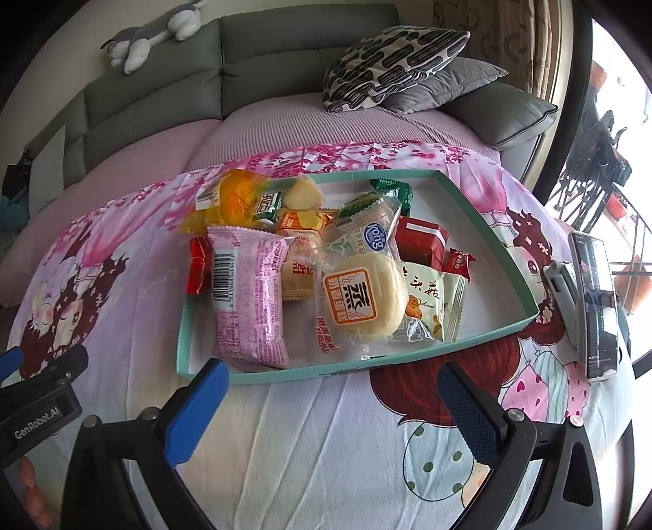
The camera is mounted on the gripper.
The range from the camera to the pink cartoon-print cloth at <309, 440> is 0.148 metres.
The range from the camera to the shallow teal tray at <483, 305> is 0.198 metres.
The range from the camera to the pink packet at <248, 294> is 0.154 metres.
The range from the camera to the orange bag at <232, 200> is 0.196 metres.
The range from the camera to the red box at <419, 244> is 0.210 metres.
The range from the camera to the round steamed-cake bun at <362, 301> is 0.143 metres.
